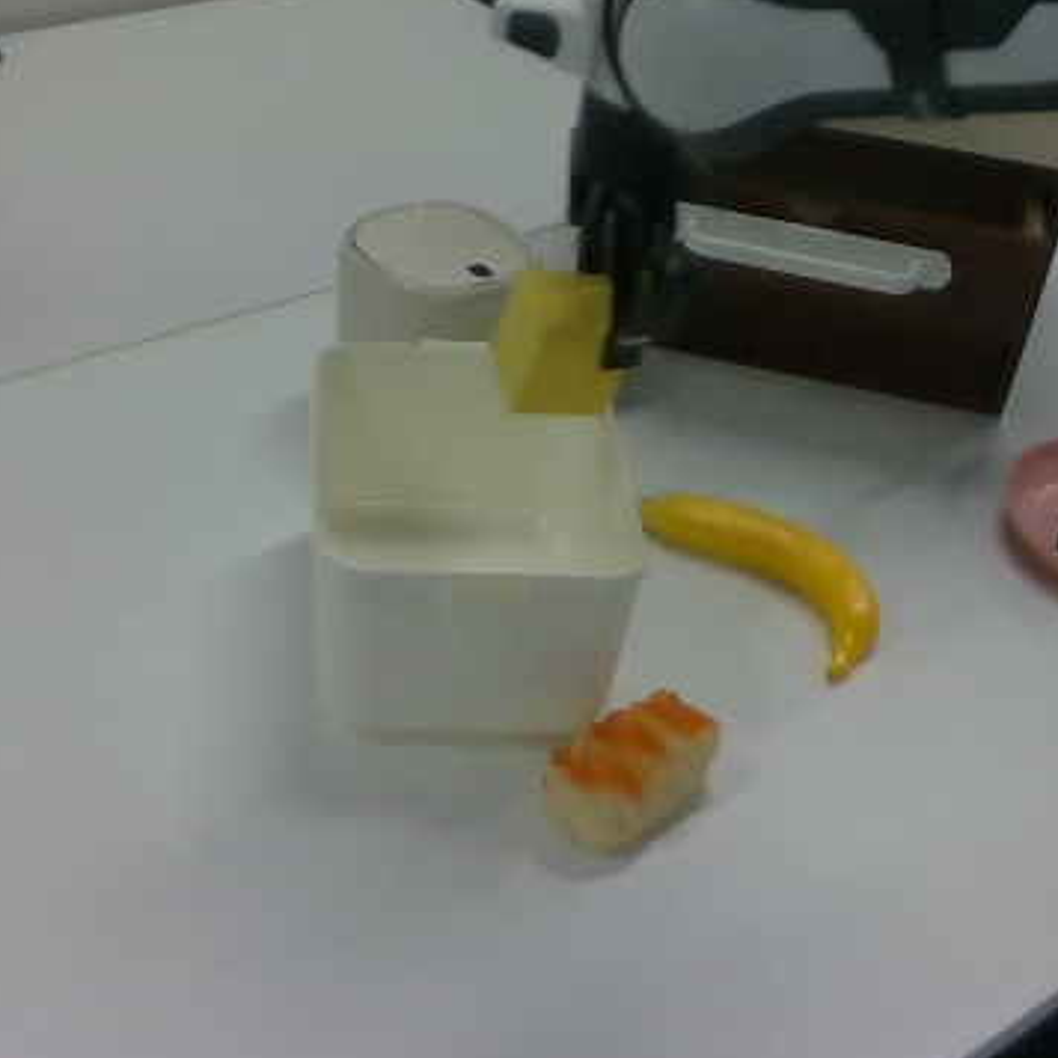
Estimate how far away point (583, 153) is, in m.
0.946
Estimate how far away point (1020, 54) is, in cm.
66.6
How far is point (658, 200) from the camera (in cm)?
94.0
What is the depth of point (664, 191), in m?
0.937
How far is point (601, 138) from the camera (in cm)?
92.8
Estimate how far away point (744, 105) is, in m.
0.741
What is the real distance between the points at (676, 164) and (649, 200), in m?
0.025
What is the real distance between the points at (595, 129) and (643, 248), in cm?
7.3
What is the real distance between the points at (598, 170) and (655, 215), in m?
0.038
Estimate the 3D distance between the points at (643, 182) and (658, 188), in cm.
0.9
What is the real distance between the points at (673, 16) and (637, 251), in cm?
24.4
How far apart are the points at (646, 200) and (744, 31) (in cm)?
22.2
